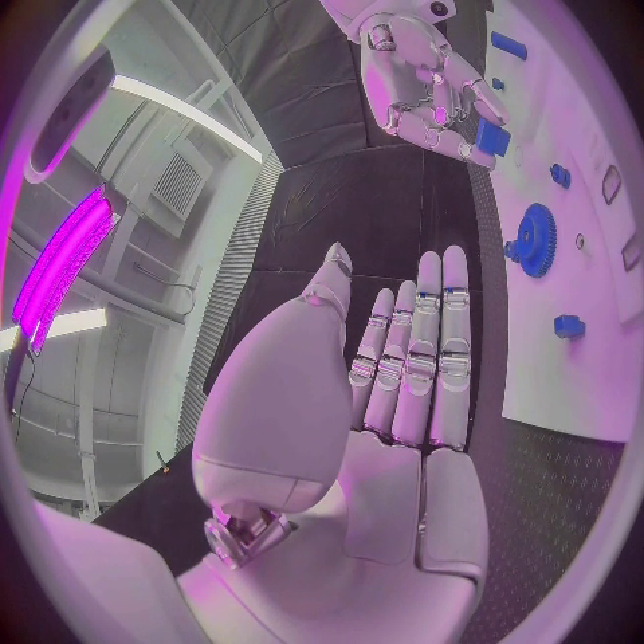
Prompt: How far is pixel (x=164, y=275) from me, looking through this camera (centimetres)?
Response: Approximately 173.0 cm

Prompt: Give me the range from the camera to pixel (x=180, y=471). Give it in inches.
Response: Approximately 20.2 in

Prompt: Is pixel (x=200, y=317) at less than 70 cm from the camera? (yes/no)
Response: No

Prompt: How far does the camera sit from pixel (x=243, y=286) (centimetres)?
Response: Approximately 121.1 cm

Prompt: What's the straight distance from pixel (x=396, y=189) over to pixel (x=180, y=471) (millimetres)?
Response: Approximately 1456 mm

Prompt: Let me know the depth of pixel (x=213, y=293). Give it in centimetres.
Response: Approximately 136.4 cm

